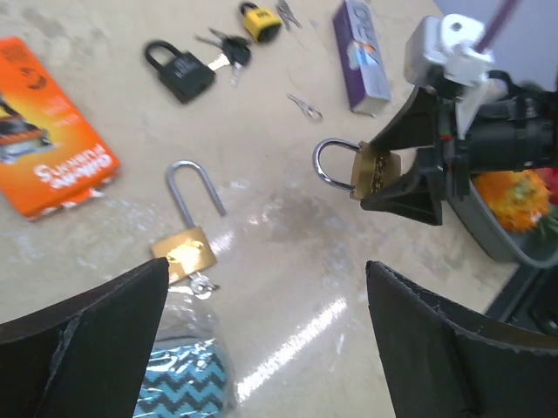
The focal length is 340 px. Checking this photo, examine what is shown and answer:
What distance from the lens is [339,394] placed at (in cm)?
38.3

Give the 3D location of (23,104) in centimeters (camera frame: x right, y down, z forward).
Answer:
(-26.1, -10.8, 33.6)

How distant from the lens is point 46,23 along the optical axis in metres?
0.39

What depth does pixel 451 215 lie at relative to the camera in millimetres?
535

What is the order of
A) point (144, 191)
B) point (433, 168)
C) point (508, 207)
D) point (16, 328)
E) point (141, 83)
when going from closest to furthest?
point (16, 328), point (433, 168), point (144, 191), point (141, 83), point (508, 207)

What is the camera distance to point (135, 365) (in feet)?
0.38

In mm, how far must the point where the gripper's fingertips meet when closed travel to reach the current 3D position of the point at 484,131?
214

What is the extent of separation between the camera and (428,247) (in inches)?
19.56

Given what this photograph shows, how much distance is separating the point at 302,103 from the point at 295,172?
11.5cm

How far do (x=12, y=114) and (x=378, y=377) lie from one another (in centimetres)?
48.7

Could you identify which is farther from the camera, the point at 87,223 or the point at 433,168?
the point at 87,223

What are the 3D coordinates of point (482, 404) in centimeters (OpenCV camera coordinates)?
(3.8, 3.7, 6.5)

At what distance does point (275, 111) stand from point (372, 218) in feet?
0.66

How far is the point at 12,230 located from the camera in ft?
1.04

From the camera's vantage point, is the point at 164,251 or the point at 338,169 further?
the point at 338,169

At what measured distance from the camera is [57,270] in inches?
12.67

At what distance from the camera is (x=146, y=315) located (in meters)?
0.12

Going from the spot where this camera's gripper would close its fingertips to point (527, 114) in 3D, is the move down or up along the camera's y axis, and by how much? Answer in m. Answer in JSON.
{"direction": "up", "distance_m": 0.096}

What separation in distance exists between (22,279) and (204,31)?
378mm

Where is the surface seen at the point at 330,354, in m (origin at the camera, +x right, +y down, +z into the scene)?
(0.054, 0.167, 0.394)

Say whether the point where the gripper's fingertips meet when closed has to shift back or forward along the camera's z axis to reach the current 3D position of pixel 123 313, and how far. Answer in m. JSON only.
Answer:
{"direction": "back", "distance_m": 0.043}

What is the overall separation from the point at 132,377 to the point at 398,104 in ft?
1.87

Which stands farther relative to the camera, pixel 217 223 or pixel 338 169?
pixel 338 169

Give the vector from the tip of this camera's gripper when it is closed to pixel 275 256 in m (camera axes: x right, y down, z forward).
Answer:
(-0.002, 0.029, 0.259)

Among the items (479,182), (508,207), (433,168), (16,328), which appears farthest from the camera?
(479,182)

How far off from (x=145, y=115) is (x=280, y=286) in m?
0.26

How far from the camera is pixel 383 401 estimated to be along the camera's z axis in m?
0.40
